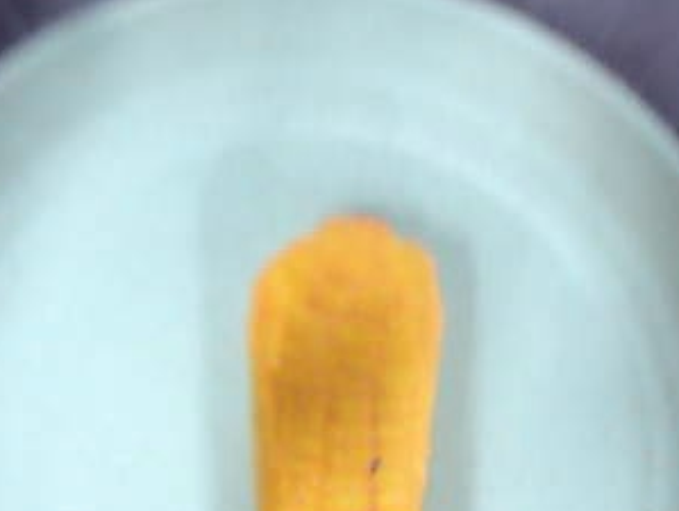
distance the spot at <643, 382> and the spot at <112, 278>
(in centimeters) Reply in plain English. distance from the spot at <643, 382> to the spot at <112, 278> is roughly 12 centimeters
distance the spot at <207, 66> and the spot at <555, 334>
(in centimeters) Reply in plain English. distance from the spot at <207, 66> to the spot at <555, 334> is roughly 10 centimeters
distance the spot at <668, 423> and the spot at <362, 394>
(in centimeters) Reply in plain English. distance from the spot at <668, 423> to the spot at <362, 394> is roughly 7 centimeters
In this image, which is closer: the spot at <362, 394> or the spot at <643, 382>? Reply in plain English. In the depth comparison of the spot at <362, 394> and the spot at <643, 382>, the closer one is the spot at <362, 394>.
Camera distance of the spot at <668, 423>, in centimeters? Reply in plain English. Relative to the camera, the spot at <668, 423> sits at a depth of 22 centimeters.
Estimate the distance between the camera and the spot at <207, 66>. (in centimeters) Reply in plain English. From the viewpoint of this photo, the spot at <207, 66> is 23 centimeters away.
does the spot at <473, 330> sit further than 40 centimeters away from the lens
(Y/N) N.
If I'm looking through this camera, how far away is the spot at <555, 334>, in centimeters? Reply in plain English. The camera is separated from the spot at <555, 334> by 23 centimeters.
